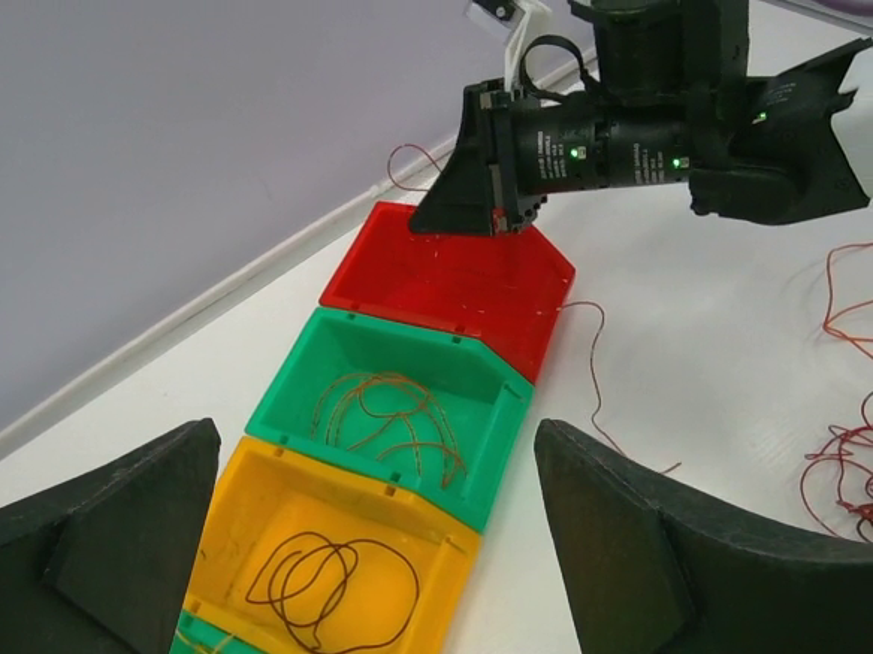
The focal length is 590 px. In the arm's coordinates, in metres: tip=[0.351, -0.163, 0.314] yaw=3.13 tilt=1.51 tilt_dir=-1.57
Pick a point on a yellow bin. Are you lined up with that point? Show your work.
Yellow bin: at (329, 568)
Spot straight below the gripper: (497, 645)
Offset right in the image ~ -0.119 m
Offset up in the image ~ 0.058 m
Image right, in the arm's axes = (cos(yaw), sin(yaw)) = (cos(3.13), sin(3.13)) = (-1.000, 0.012)
Image up, in the arm's axes = (-sin(yaw), cos(yaw)) = (-0.012, -1.000)
Move = offset right * image right + offset up * image up = -0.119 * (-1.000, 0.012) + 0.058 * (-0.012, -1.000) = (0.118, -0.059) m
New position = tip + move = (0.351, -0.163) + (0.118, -0.059) = (0.469, -0.222) m
Distance to move = sqrt(0.118**2 + (-0.059)**2) = 0.132 m
Lined up (within 0.02 m)? 0.132 >= 0.02, so no
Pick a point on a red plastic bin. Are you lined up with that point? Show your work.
Red plastic bin: at (492, 290)
Spot straight below the gripper: (497, 645)
Offset right in the image ~ 0.027 m
Offset up in the image ~ 0.290 m
Image right, in the arm's axes = (cos(yaw), sin(yaw)) = (cos(3.13), sin(3.13)) = (-1.000, 0.012)
Image up, in the arm's axes = (-sin(yaw), cos(yaw)) = (-0.012, -1.000)
Move = offset right * image right + offset up * image up = 0.027 * (-1.000, 0.012) + 0.290 * (-0.012, -1.000) = (-0.030, -0.290) m
New position = tip + move = (0.351, -0.163) + (-0.030, -0.290) = (0.321, -0.453) m
Distance to move = sqrt((-0.030)**2 + (-0.290)**2) = 0.292 m
Lined up (within 0.02 m)? 0.292 >= 0.02, so no
